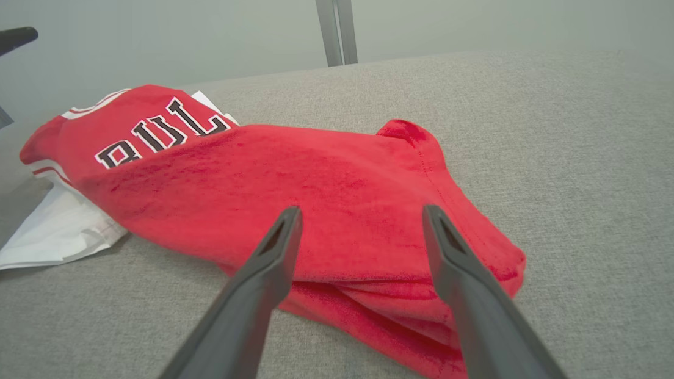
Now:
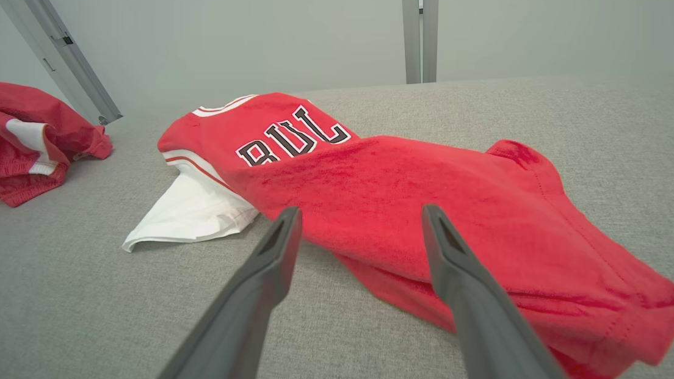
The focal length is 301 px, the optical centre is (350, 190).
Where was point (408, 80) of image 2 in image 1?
[328, 65]
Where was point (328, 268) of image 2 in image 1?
[208, 275]
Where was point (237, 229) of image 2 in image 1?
[107, 244]
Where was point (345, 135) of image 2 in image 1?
[224, 127]
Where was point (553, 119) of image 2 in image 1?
[449, 94]
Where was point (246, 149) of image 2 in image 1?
[108, 151]
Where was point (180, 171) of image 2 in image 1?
[53, 183]
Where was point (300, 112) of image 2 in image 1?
[174, 105]
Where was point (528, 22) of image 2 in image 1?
[438, 1]
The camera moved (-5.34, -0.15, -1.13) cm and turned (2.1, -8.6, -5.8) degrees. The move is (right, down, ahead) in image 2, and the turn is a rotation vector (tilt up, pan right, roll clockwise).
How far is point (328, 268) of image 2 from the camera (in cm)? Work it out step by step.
Same point in image 1: (208, 275)
Lens distortion: small
Corrected for the turn = (208, 275) rotated by (-2.1, 8.6, 5.8) degrees = (251, 270)
Parallax in x = 251 - 328 = -77 px
Pixels from centre = 251 - 350 = -99 px
Depth = (focal length × move right - pixels from centre × move ahead) / parallax = (301 × (-5.34) - (-99) × (-1.13)) / (-77) = (-1607.34 - 111.87) / (-77) = -1719.21 / (-77) = 22.3 cm
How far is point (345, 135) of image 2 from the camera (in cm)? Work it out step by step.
Same point in image 1: (224, 127)
Lens distortion: small
Corrected for the turn = (224, 127) rotated by (-2.1, 8.6, 5.8) degrees = (281, 132)
Parallax in x = 281 - 345 = -64 px
Pixels from centre = 281 - 350 = -69 px
Depth = (focal length × move right - pixels from centre × move ahead) / parallax = (301 × (-5.34) - (-69) × (-1.13)) / (-64) = (-1607.34 - 77.97) / (-64) = -1685.31 / (-64) = 26.3 cm
